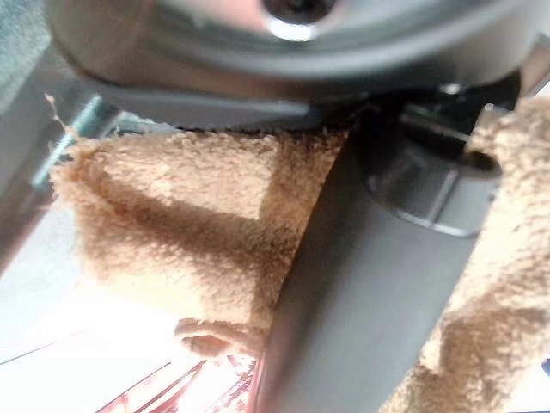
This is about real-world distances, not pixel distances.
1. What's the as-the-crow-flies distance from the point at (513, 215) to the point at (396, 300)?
I get 3.8 centimeters.
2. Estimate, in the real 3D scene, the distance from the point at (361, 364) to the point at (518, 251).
I get 5.0 centimeters.
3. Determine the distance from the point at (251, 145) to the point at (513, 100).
My estimate is 5.9 centimeters.
